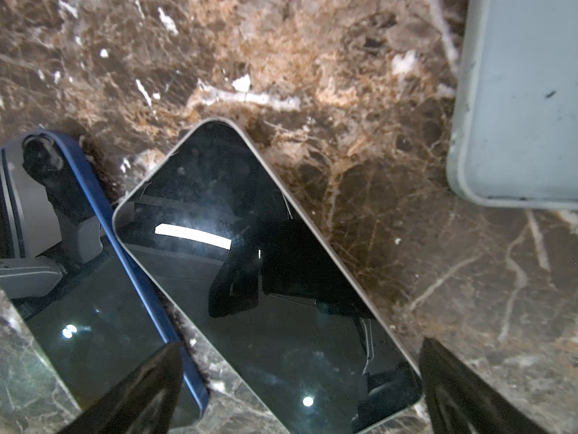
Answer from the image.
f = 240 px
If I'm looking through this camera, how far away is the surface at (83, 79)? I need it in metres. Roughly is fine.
0.11
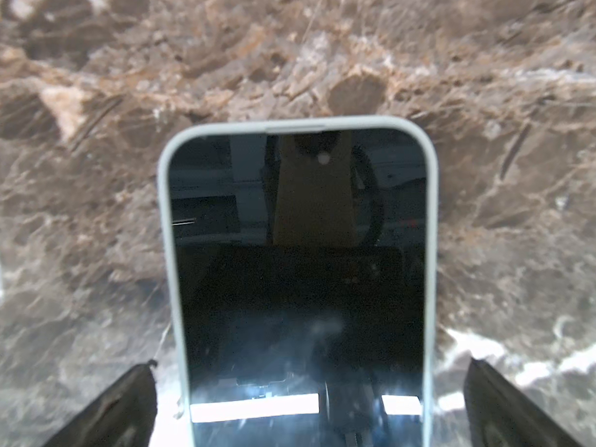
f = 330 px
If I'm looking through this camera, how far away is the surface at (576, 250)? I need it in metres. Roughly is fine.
0.10
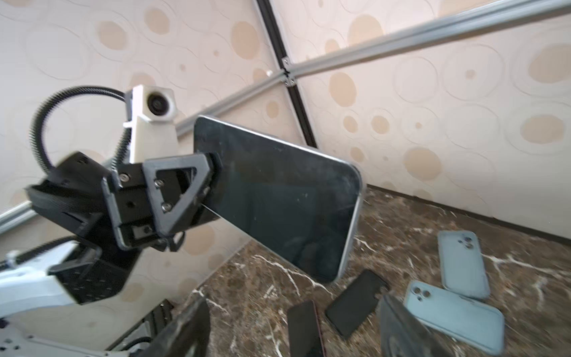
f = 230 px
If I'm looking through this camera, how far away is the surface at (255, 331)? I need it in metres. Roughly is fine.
0.54
